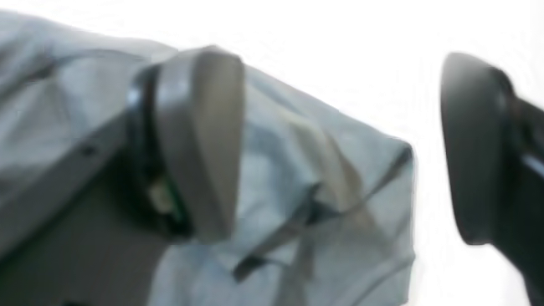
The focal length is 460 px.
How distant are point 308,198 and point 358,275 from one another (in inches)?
1.87

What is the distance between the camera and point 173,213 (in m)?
0.092

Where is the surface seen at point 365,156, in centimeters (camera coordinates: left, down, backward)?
(-5.5, 0.2, -26.3)

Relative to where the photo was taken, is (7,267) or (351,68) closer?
(7,267)

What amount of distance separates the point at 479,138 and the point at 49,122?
0.236 meters

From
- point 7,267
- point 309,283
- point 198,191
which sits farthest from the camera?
point 309,283

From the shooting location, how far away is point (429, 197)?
0.256m

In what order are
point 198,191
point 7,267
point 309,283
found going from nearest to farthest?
1. point 7,267
2. point 198,191
3. point 309,283

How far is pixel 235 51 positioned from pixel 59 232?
225mm

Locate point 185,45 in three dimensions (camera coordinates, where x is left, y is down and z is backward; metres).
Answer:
(0.051, -0.065, -0.283)

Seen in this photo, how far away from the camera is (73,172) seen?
0.259ft

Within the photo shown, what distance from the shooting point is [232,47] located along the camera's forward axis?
284 mm

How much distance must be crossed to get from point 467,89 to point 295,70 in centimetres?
19.5

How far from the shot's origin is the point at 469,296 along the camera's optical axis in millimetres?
238

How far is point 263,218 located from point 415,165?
0.093m

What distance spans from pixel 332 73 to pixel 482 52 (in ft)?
0.345

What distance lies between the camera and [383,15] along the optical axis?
0.970 ft

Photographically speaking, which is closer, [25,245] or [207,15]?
[25,245]

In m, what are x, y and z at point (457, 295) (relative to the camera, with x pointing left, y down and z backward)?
(-0.099, 0.076, -0.239)

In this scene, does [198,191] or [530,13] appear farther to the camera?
[530,13]

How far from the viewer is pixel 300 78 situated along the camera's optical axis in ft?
0.911

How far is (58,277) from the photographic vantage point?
71 millimetres

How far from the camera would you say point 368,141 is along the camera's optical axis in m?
0.266
